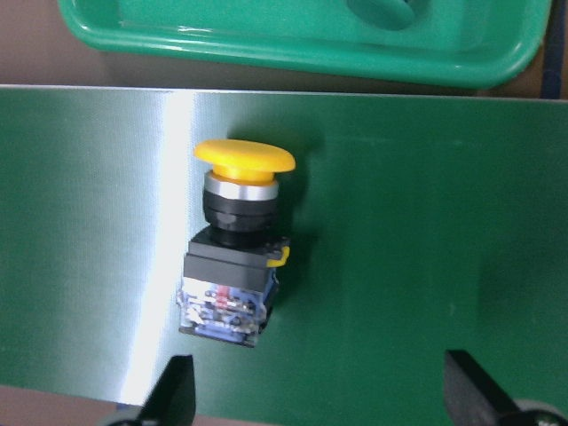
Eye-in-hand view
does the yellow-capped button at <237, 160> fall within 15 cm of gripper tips yes
